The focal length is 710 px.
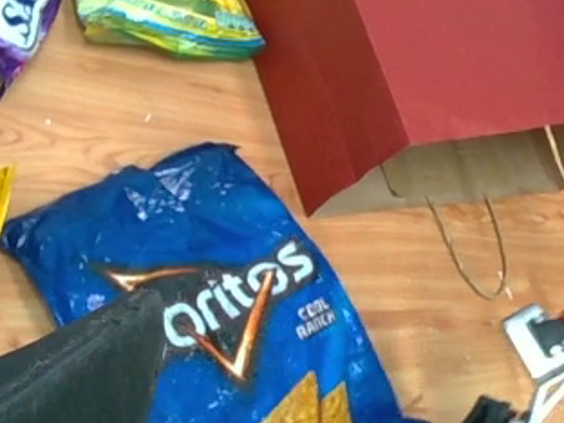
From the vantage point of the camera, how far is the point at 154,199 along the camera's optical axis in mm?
437

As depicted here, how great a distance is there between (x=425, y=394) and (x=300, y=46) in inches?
10.35

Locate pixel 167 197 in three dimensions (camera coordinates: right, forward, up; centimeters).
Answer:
(-6.8, 44.1, 0.8)

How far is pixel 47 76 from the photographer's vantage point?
1.507 ft

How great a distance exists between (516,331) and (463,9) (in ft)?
0.829

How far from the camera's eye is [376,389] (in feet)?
1.443

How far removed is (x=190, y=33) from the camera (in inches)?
19.50

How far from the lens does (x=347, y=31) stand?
461mm

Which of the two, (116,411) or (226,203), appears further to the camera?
(226,203)

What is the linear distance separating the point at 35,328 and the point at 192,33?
0.224m

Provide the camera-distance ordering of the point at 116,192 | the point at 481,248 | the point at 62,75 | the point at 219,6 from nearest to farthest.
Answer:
the point at 116,192
the point at 62,75
the point at 219,6
the point at 481,248

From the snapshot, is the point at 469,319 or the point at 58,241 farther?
the point at 469,319

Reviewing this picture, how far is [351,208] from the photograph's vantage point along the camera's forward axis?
0.536 m

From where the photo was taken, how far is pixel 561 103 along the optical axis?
1.704 ft

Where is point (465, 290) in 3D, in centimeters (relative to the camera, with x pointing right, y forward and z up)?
(14.9, 56.0, -6.4)

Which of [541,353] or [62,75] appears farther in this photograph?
[62,75]

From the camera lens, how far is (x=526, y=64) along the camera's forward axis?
1.711 ft

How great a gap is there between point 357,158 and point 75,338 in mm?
359

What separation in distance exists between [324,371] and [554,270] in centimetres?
31.0

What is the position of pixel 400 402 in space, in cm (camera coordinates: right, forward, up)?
(8.2, 48.1, -13.2)

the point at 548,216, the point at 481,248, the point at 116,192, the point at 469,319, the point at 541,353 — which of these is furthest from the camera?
the point at 548,216

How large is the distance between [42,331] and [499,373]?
13.34 inches

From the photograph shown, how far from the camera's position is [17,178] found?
1.379 feet
